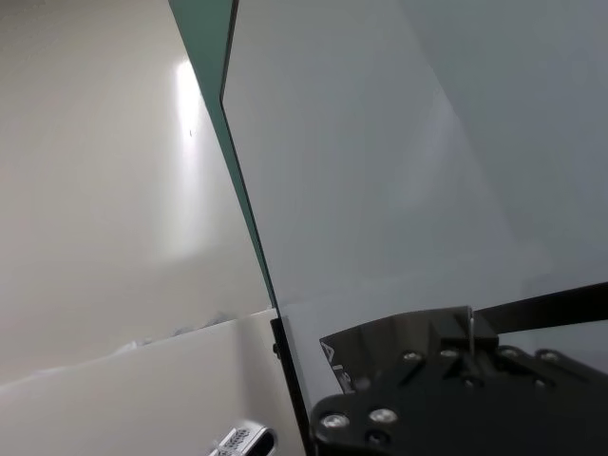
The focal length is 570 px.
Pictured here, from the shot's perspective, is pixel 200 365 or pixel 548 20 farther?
pixel 200 365

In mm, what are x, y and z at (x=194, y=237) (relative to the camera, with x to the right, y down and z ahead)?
(-295, 5, 1433)

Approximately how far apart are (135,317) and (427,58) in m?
1.144

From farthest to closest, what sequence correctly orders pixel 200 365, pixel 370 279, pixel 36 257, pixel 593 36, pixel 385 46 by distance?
pixel 36 257 > pixel 200 365 > pixel 370 279 > pixel 385 46 > pixel 593 36

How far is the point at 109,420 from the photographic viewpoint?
1072 millimetres

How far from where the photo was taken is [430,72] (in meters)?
0.347

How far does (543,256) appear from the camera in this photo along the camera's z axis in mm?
288

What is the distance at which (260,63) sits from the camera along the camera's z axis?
71.2cm

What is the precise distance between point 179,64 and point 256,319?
0.810 meters

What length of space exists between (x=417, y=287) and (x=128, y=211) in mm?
1133

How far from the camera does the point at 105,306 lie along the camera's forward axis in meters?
1.341

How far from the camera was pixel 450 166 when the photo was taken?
35.1cm

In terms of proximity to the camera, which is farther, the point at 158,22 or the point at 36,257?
the point at 158,22

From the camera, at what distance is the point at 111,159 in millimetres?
1473

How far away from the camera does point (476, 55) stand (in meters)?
0.301

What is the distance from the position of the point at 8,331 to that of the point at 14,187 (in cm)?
35.2

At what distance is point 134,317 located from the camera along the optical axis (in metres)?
1.342

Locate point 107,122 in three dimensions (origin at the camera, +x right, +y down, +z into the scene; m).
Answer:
(-0.533, -0.296, 1.507)

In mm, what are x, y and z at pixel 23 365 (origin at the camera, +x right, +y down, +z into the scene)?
(-632, 283, 1268)

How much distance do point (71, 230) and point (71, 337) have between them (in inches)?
10.24

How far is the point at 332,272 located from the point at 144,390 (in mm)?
626

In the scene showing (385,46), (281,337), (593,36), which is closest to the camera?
(593,36)
